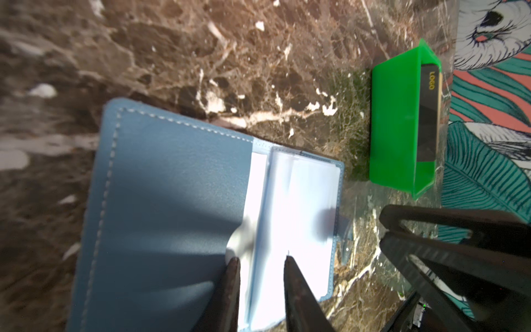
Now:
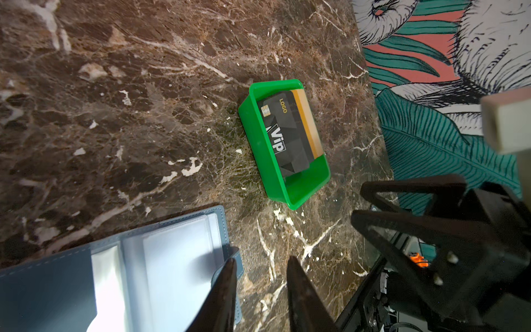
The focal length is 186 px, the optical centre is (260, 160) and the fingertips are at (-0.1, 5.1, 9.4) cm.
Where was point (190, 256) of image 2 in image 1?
[316, 204]
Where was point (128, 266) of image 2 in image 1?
[270, 183]
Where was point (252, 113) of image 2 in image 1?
[409, 75]
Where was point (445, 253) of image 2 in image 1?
out of view
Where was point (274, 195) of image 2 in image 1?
[382, 178]
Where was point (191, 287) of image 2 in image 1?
[309, 239]
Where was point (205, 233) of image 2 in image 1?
[330, 186]
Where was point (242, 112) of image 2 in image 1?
[381, 73]
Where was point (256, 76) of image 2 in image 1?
[389, 42]
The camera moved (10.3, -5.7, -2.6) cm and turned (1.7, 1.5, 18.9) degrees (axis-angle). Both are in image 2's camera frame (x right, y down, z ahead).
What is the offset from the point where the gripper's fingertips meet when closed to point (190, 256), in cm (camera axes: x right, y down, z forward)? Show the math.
Same point in image 1: (316, 204)
Lens distortion: small
Corrected for the turn = (316, 204) rotated by (-1.7, -1.5, -18.9) degrees = (323, 190)
Shift in x = 323 - 190 = 133 px
Pixels from centre = 323 - 260 = 63 px
Depth = (focal length · move right - pixels from centre · move ahead) / shift = (186 · 10.3 - 63 · (-2.6)) / 133 = (1915.8 - (-163.8)) / 133 = 2079.6 / 133 = 15.6 cm
Right of the camera ≈ -5.8 cm
Down from the camera ≈ 7.5 cm
Offset = (right, down, depth) - fingertips = (-5.8, 7.5, 15.6) - (-0.1, 5.1, 9.4) = (-5.7, 2.4, 6.2) cm
Between the fingers? no
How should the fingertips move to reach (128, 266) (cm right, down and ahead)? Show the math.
Same point in image 1: (270, 183)
Lens distortion: small
Corrected for the turn = (270, 183) rotated by (-1.7, -1.5, -18.9) degrees = (273, 185)
Shift in x = 273 - 128 = 145 px
Pixels from centre = 273 - 260 = 13 px
Depth = (focal length · move right - pixels from centre · move ahead) / shift = (186 · 10.3 - 13 · (-2.6)) / 145 = (1915.8 - (-33.8)) / 145 = 1949.6 / 145 = 13.4 cm
Right of the camera ≈ -9.5 cm
Down from the camera ≈ 7.2 cm
Offset = (right, down, depth) - fingertips = (-9.5, 7.2, 13.4) - (-0.1, 5.1, 9.4) = (-9.4, 2.1, 4.0) cm
Between the fingers? no
